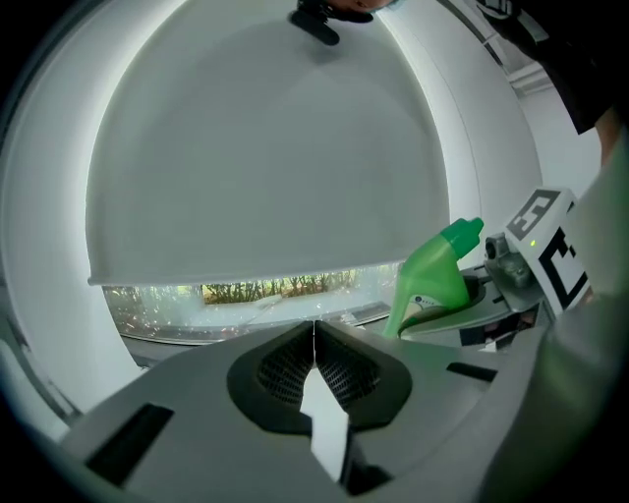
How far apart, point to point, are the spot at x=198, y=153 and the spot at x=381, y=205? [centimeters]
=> 29.1
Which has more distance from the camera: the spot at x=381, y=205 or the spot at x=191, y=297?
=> spot at x=191, y=297
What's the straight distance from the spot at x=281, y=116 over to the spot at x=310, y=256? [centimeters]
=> 21.5
